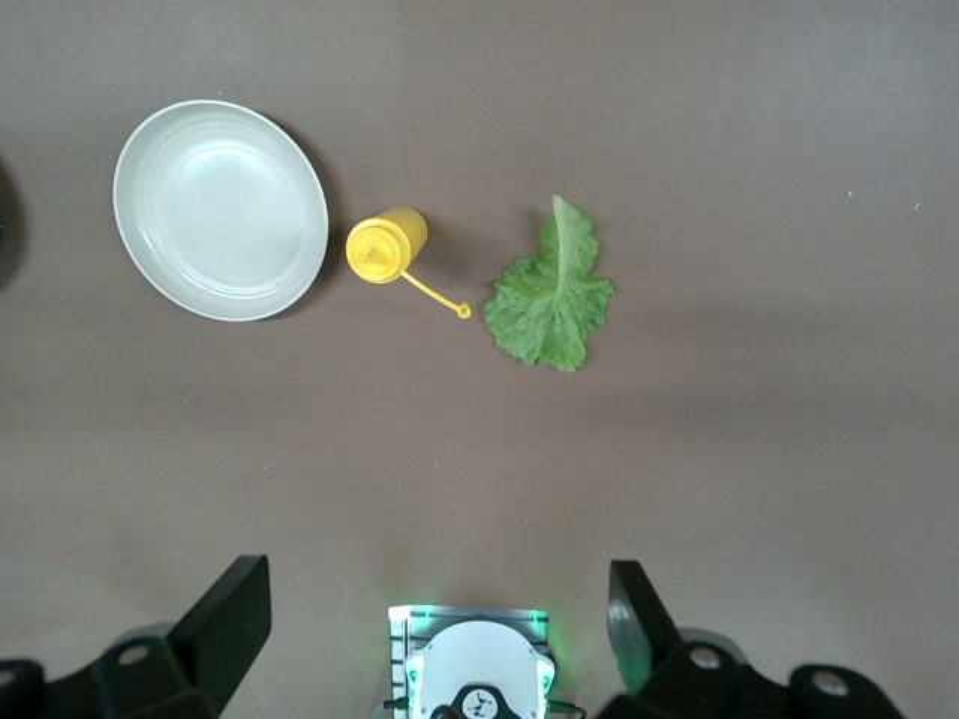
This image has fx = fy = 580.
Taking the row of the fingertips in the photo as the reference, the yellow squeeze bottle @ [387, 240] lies above it.
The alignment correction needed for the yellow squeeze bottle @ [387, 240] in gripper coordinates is 5cm to the left and 12cm up.
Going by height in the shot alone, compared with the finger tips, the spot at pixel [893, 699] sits lower.
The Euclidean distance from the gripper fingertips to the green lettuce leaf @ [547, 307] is 42cm.
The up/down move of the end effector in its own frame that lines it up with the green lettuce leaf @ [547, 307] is 7cm up.
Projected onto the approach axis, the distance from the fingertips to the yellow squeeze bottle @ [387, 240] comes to 26cm.
